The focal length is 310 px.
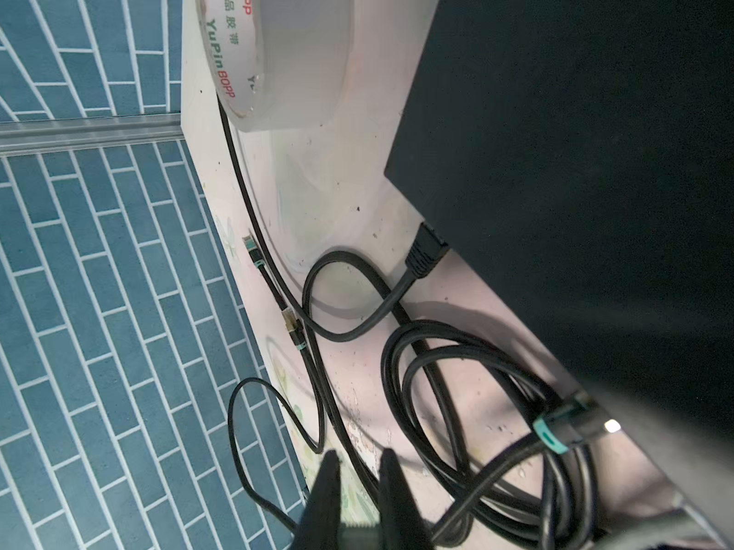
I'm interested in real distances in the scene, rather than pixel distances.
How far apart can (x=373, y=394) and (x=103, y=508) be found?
0.548 m

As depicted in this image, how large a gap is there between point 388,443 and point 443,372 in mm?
112

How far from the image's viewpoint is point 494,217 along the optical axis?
0.090 metres

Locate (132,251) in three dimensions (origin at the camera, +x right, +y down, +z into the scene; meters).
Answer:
(-0.412, -0.038, 0.529)

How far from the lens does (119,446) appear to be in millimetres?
486

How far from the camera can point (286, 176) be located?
0.822 ft

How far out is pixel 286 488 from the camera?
0.619 m

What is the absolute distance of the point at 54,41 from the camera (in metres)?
0.368

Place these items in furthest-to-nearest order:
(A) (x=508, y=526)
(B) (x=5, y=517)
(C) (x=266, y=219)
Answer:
(B) (x=5, y=517), (C) (x=266, y=219), (A) (x=508, y=526)

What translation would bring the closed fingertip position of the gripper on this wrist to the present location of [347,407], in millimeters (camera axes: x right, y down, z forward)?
(-15, 65, 199)

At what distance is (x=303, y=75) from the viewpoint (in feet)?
0.483

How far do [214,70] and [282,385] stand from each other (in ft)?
1.390

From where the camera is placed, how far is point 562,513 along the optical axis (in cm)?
11.7

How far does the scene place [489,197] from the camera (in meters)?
0.090

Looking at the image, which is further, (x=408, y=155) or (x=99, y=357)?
(x=99, y=357)

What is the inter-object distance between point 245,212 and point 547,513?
37.4cm

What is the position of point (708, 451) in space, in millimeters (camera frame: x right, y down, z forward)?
(71, 35, 65)

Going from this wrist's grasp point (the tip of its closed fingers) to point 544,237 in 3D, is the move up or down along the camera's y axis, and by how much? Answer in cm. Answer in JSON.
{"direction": "up", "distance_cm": 6.3}

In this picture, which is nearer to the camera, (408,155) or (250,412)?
(408,155)

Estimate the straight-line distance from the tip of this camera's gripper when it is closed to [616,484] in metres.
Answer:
0.092

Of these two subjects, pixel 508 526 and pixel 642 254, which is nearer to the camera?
pixel 642 254

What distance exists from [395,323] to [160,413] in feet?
1.786

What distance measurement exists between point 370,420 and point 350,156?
0.196 meters

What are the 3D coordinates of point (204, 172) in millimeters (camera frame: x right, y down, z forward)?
(-260, -152, 490)

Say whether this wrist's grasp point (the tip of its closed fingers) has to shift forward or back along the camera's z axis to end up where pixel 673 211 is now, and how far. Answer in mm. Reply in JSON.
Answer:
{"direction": "back", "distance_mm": 32}

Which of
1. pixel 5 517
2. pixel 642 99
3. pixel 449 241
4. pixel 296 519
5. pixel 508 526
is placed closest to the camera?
pixel 642 99

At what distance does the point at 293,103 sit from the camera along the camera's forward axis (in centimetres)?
15.8
